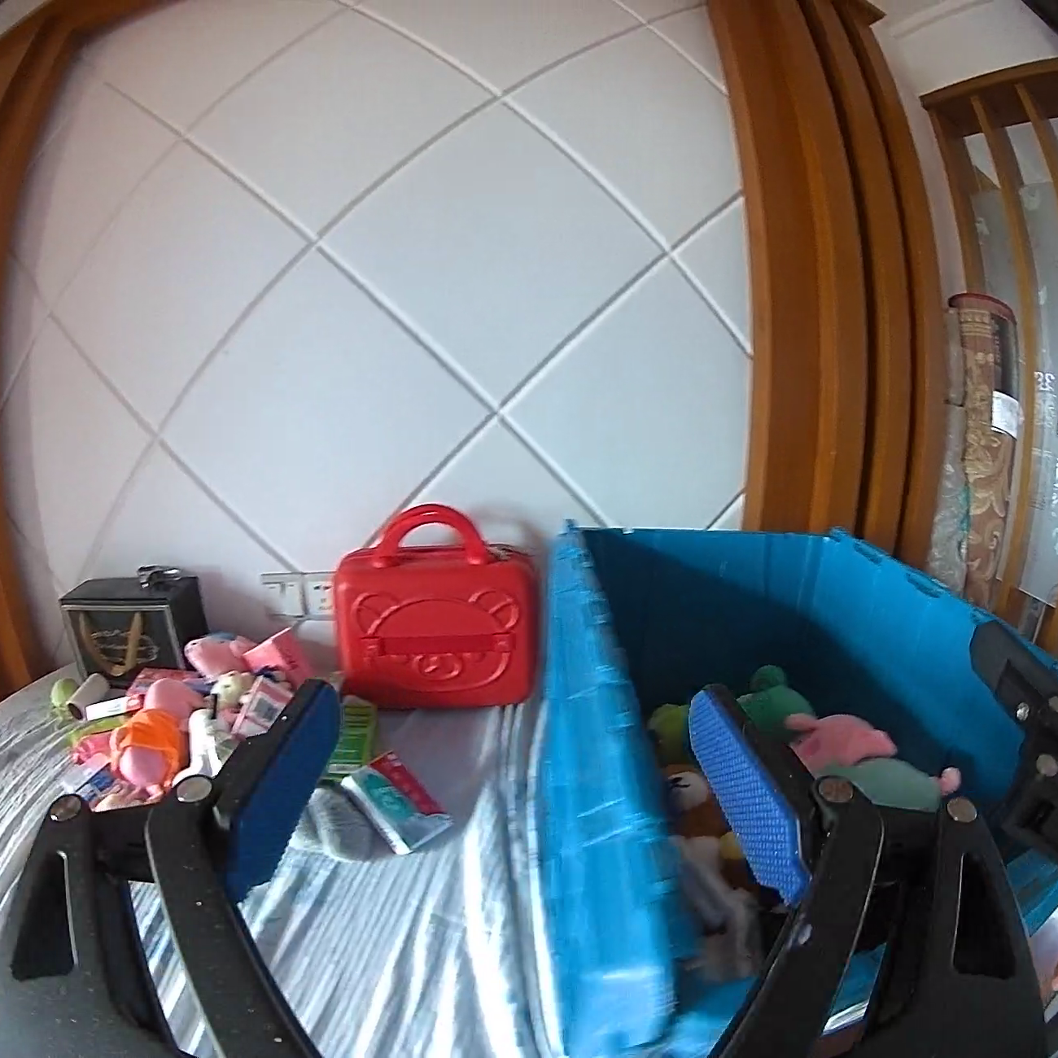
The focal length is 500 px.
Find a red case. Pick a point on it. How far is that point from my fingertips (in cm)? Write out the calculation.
Where the fingertips would meet: at (509, 681), depth ≈ 13.1 cm
Red case: at (432, 626), depth ≈ 66.4 cm
Forward = object depth - fingertip depth = 66.4 - 13.1 = 53.3 cm
Right of the fingertips ≈ -10.4 cm
Down from the fingertips ≈ 6.7 cm
Distance = √(forward² + right² + down²) = √(53.3² + (-10.4)² + 6.7²) = 54.7 cm
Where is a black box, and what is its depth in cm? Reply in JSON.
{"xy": [156, 604], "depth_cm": 65.1}
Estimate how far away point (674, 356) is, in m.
0.771
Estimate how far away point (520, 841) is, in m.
0.472
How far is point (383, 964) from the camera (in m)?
0.318
